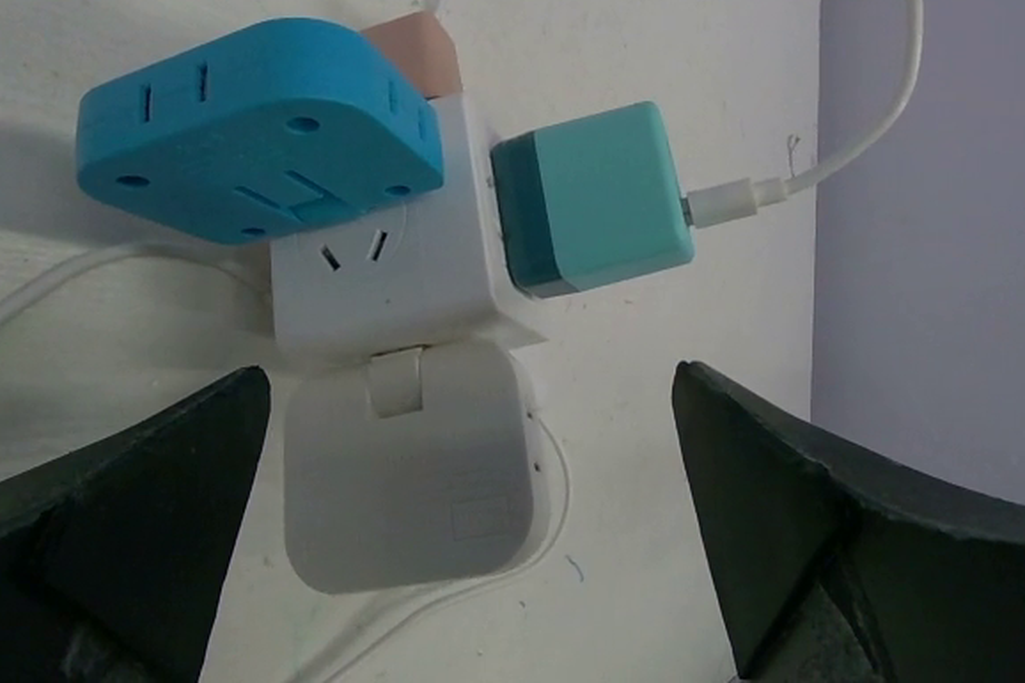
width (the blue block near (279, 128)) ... 6.8 cm
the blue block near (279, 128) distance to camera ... 12.3 cm
